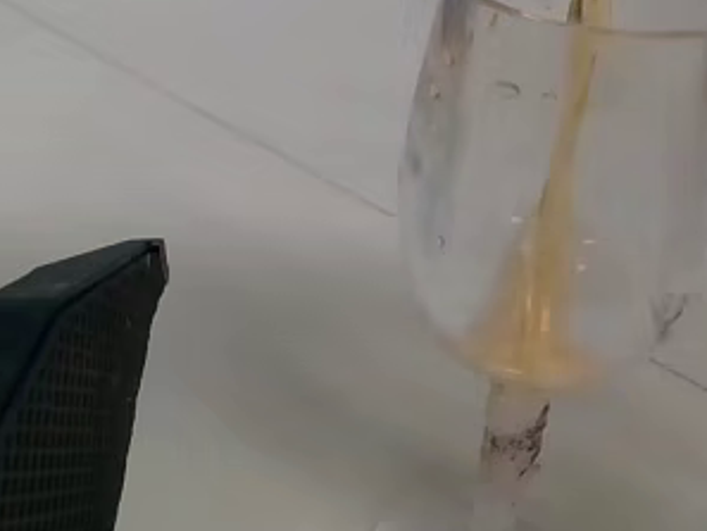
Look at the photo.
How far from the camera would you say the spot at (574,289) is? 18.5 cm
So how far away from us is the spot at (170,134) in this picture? 45.9 cm
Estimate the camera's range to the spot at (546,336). 19.2 cm
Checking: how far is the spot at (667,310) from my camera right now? 19.4 cm
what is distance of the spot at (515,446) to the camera 23.0 cm
